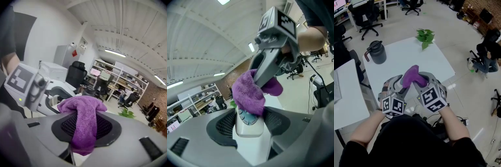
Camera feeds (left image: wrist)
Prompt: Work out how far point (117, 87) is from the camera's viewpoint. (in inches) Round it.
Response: It's about 110 inches away.

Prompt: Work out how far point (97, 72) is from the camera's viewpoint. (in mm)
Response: Point (97, 72) sits about 2906 millimetres away.

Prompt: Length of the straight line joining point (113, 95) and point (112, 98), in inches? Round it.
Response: About 14 inches, straight-line.

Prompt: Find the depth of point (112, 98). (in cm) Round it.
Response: Roughly 265 centimetres from the viewpoint.

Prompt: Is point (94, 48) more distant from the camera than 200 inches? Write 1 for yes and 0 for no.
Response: 0

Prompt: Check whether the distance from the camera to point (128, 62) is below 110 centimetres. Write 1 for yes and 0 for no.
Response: 0

